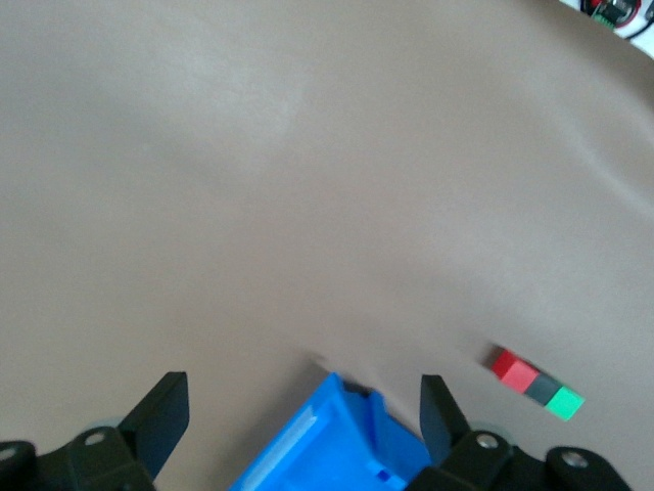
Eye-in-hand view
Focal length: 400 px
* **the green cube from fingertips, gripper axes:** Right: 291 millimeters / down: 144 millimeters / forward: 292 millimeters
